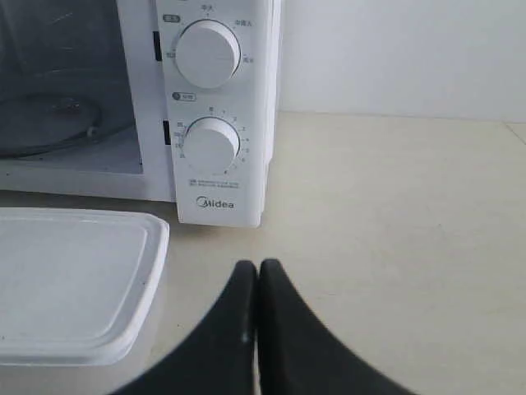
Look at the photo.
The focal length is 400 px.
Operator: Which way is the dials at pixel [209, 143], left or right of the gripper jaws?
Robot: It's left for the dials at pixel [209, 143].
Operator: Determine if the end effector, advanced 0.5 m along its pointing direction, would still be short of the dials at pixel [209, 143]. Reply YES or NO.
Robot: NO
